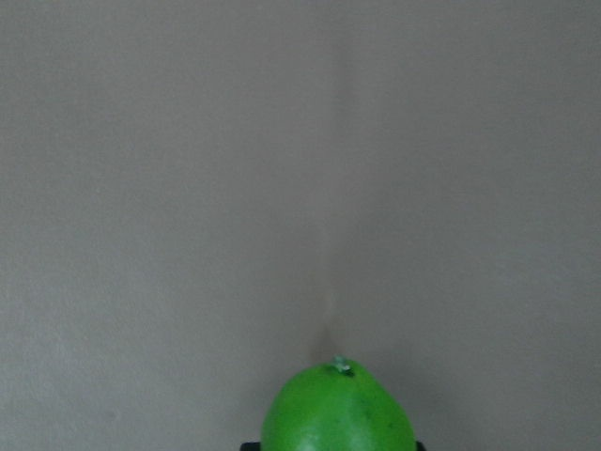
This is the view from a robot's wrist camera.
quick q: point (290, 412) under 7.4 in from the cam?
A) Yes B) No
A
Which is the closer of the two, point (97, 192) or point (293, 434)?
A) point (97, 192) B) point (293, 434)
B
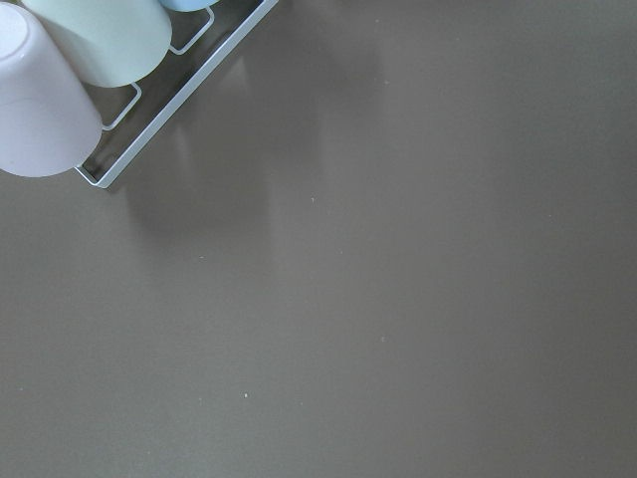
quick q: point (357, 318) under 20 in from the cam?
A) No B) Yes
B
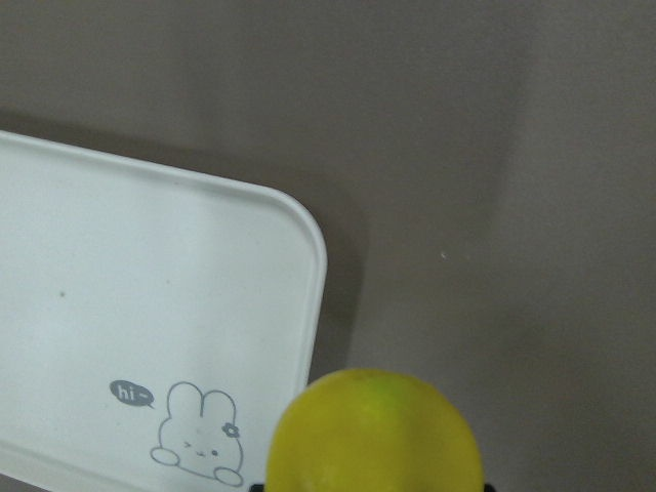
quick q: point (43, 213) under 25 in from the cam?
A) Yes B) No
A
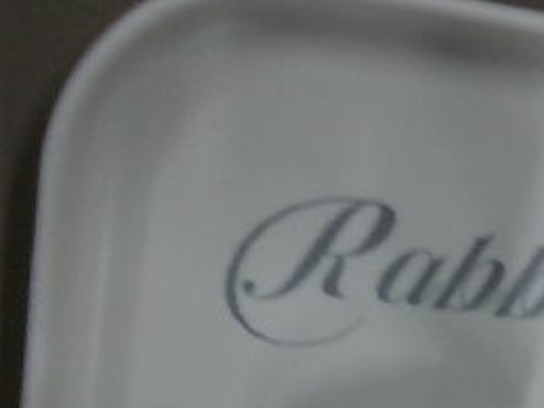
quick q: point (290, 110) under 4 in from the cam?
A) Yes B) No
B
